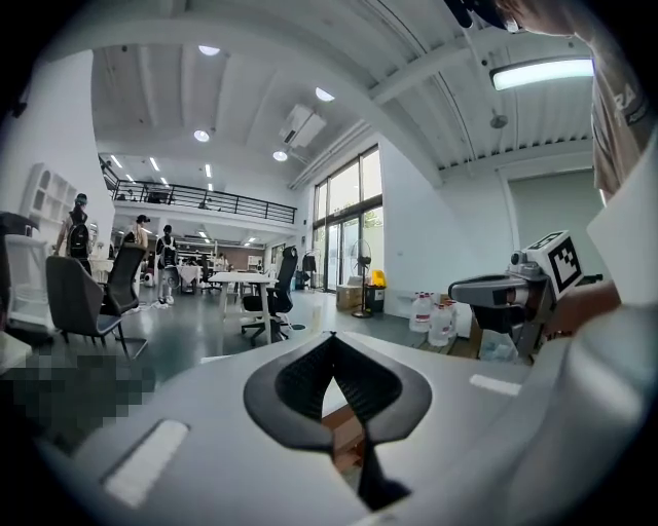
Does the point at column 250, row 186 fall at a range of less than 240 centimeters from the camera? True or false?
false
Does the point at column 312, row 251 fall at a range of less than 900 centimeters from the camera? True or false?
true
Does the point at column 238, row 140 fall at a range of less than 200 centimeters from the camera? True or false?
false
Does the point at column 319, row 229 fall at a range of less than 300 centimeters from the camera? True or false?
false
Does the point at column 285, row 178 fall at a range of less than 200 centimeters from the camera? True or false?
false
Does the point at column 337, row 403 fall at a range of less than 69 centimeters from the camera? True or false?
true
